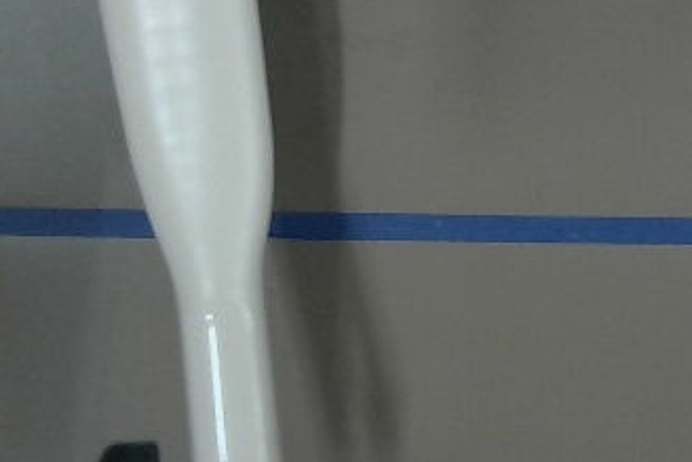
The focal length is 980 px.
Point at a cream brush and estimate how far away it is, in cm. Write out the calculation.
Location: (171, 24)
Opposite edges: (129, 155), (271, 132)
Span in pixels = sqrt((271 - 129)**2 + (155 - 132)**2) = 144 px
True span ~ 3.7 cm
Depth = focal length * true span / span in pixels = 980 * 3.7 / 144 = 25.2 cm
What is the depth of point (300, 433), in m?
0.343
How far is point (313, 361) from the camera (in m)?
0.336
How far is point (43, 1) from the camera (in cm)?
29.1
